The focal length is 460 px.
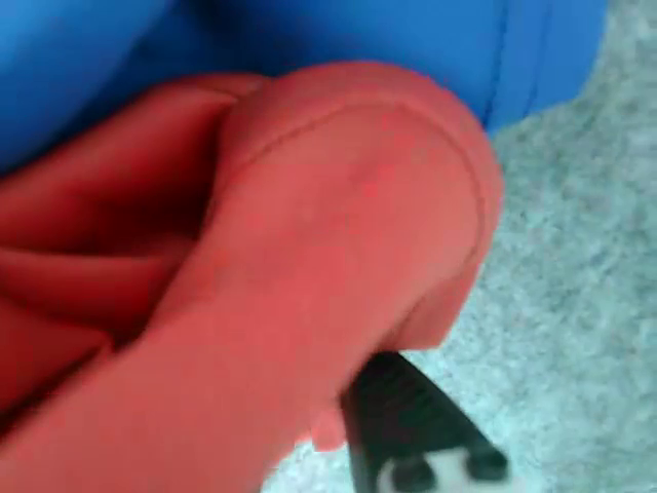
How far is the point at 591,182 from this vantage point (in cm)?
10.7

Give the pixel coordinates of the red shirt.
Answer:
(339,225)

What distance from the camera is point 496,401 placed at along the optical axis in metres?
0.145

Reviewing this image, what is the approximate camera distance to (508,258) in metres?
0.116

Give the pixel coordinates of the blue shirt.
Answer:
[358,31]

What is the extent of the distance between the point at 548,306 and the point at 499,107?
7.1 centimetres

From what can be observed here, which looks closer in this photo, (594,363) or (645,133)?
(645,133)

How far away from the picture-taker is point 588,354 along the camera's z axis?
0.138 m

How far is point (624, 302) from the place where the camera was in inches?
5.06

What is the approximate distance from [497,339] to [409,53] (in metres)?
0.089

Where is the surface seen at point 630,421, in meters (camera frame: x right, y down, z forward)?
(0.104, 0.060, 0.159)

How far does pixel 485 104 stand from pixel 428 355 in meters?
0.077

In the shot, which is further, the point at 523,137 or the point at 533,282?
the point at 533,282

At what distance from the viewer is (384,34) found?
7.0cm

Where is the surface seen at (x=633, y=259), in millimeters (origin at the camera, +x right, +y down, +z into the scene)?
(80, 3, 121)

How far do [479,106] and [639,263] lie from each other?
78 millimetres

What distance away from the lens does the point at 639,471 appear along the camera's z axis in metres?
0.178

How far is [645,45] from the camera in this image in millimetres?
92

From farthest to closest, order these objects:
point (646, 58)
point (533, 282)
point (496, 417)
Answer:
point (496, 417) → point (533, 282) → point (646, 58)
